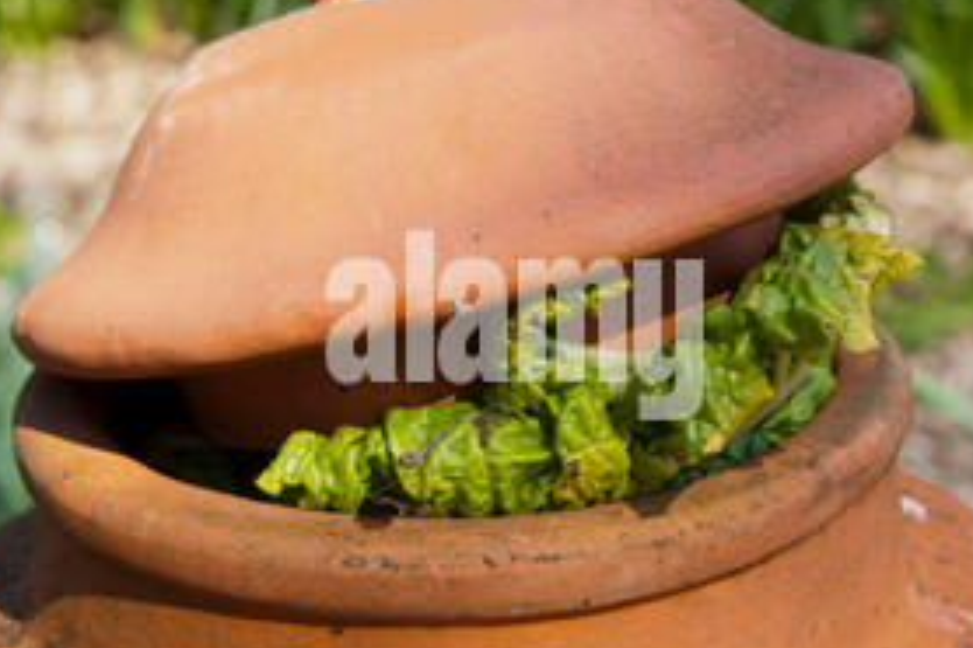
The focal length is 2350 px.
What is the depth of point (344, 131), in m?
0.669
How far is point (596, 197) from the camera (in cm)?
64.7
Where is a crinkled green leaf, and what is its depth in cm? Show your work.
Pixel: (603, 408)
Opposite edges: (281, 499), (918, 260)
Size in the image = sqrt((918 - 281)**2 + (499 - 260)**2) = 680 px
Real size ~ 19.4 cm
Depth = focal length * real size / size in the image = 2350 * 19.4 / 680 = 67.0 cm
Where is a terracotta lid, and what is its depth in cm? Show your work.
Pixel: (442, 134)
Opposite edges: (29, 295), (883, 64)
Size in the image = sqrt((883 - 29)**2 + (295 - 64)**2) = 885 px
Real size ~ 25.4 cm
Depth = focal length * real size / size in the image = 2350 * 25.4 / 885 = 67.4 cm
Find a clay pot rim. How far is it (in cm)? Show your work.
Pixel: (449, 544)
Opposite edges: (57, 523), (890, 467)
Size in the image = sqrt((890 - 57)**2 + (523 - 467)**2) = 835 px
Real size ~ 22.9 cm
Depth = focal length * real size / size in the image = 2350 * 22.9 / 835 = 64.4 cm
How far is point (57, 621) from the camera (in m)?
0.712
